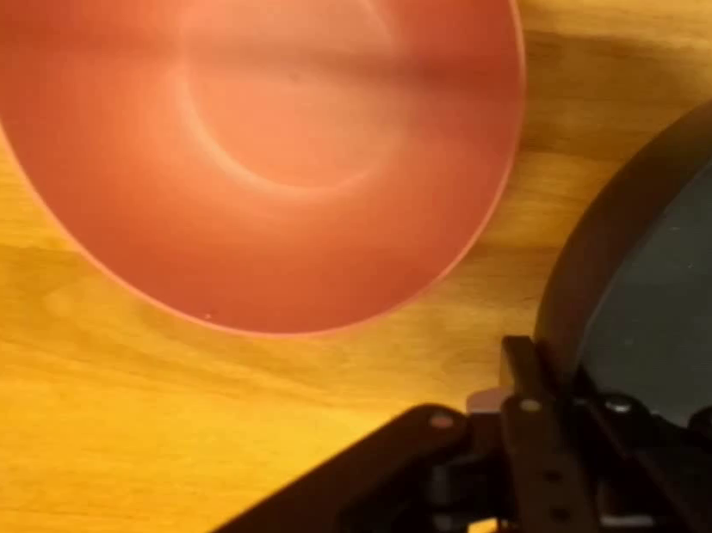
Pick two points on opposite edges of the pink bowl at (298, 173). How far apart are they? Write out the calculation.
True size ≈ 17.2 cm
Opposite edges: (19, 167), (512, 167)
Size in the image = 512 - 19 = 493 px
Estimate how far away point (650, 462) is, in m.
0.101
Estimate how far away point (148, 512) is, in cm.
37.4
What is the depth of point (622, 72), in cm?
24.8
